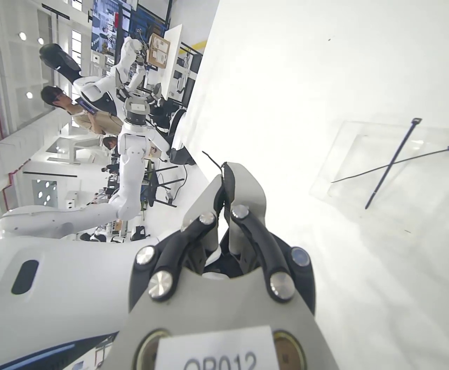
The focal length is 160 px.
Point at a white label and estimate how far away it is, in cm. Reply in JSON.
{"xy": [248, 348], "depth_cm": 4.3}
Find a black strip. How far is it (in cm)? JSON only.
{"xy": [60, 175], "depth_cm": 433.5}
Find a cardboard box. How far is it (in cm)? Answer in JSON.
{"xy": [159, 46], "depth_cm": 148.0}
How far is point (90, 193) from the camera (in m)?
4.618
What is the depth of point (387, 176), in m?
0.171
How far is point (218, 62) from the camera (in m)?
0.521
